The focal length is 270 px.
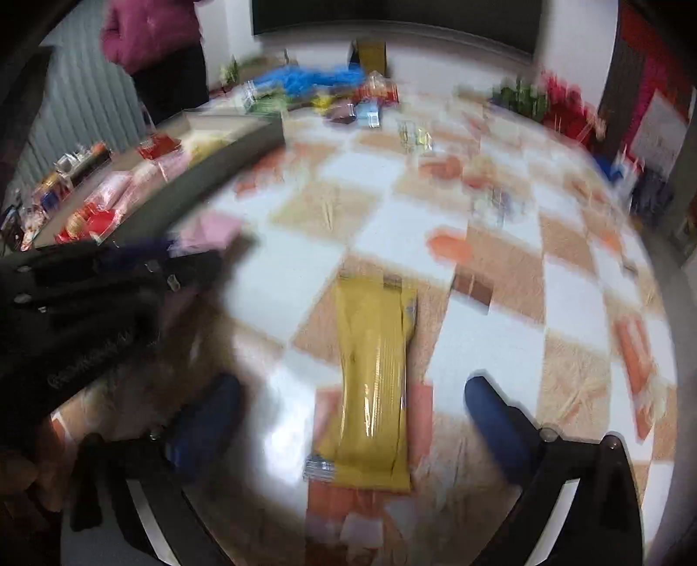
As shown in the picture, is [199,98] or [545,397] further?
[199,98]

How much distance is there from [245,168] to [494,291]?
0.739ft

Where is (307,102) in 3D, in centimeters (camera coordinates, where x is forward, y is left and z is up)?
(30.1, 6.2, 27.5)

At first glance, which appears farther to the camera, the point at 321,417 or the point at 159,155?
the point at 159,155

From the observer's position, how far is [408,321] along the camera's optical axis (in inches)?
4.43

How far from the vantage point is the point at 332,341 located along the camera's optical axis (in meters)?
0.121

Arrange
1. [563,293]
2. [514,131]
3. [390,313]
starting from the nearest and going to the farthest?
1. [390,313]
2. [563,293]
3. [514,131]

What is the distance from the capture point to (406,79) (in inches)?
46.87

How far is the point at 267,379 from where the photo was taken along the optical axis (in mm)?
110

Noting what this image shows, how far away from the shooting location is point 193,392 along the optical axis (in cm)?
10.3

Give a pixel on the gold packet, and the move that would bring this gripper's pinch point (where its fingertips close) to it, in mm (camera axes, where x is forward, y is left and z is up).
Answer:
(375,383), offset (-34, -8, 5)

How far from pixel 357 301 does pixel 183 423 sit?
84 millimetres

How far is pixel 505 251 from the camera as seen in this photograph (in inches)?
6.17

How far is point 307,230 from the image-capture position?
16.3 cm

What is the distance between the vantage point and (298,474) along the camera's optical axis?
0.087 metres

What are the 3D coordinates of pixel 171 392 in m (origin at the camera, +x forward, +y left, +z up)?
(0.102, 0.086, -0.045)

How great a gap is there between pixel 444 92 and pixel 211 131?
4.940 feet

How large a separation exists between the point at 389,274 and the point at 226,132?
11.24 inches
